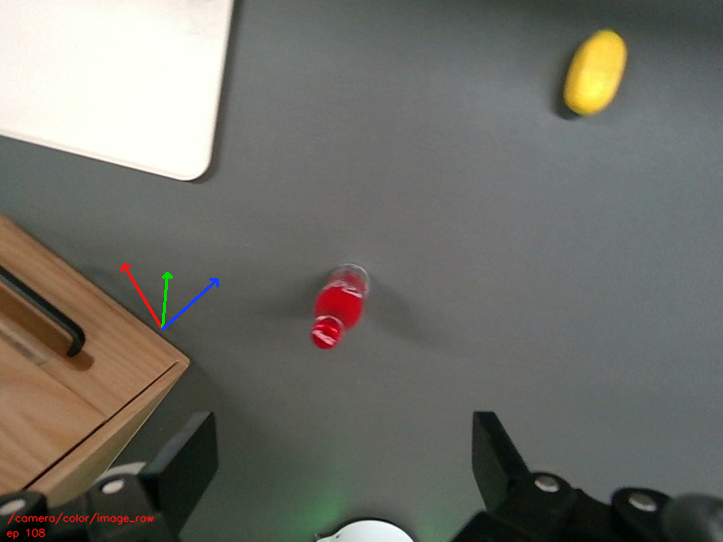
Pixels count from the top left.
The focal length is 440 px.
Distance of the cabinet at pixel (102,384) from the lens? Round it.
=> 50 cm
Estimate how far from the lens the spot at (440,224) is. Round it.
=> 57 cm
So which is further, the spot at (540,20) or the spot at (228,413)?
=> the spot at (228,413)
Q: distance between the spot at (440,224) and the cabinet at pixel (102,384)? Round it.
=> 45 cm
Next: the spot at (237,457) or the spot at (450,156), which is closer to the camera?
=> the spot at (450,156)
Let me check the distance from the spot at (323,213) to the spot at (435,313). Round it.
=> 20 cm
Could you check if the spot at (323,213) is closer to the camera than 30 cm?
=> nope
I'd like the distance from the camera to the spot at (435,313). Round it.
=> 60 cm
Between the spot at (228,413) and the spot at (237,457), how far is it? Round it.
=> 8 cm
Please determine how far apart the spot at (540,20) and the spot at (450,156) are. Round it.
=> 18 cm
